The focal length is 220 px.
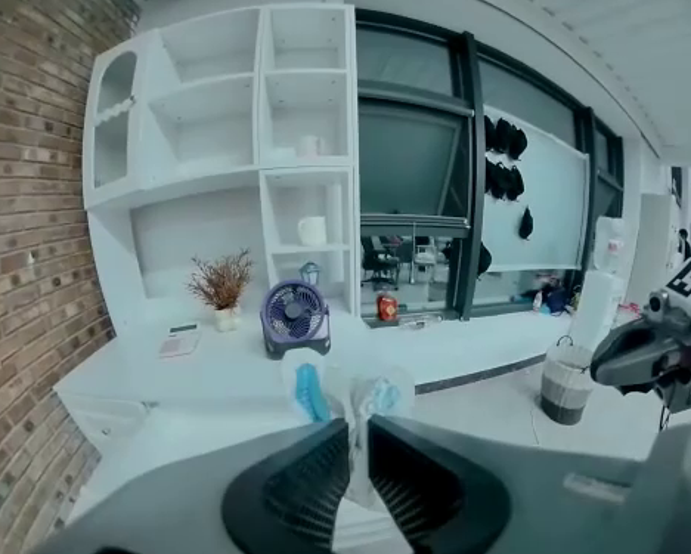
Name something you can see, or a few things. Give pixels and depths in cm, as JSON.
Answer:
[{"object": "wad", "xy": [349, 389], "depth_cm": 10.5}]

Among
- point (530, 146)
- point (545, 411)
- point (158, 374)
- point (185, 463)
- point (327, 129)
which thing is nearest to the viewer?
point (185, 463)

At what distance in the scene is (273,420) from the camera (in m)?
0.449

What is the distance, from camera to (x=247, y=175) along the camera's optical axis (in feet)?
2.240

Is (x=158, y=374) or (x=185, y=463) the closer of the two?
(x=185, y=463)

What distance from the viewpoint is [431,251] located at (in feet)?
4.992

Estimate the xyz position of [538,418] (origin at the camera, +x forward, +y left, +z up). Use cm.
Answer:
(94.3, -122.3, -84.3)

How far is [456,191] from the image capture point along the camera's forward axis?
58.30 inches

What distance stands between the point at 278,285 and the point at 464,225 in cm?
135.8

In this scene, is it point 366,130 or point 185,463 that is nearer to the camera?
point 185,463

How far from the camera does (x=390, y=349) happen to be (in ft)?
4.285

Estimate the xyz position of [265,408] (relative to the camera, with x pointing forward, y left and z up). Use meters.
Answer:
(0.437, 0.188, -0.296)

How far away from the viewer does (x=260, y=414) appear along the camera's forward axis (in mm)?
446

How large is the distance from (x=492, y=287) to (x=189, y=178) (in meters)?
2.073

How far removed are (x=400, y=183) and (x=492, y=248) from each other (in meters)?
0.884

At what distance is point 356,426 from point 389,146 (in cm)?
152.4

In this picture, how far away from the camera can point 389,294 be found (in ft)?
5.139

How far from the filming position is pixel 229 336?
0.655 meters
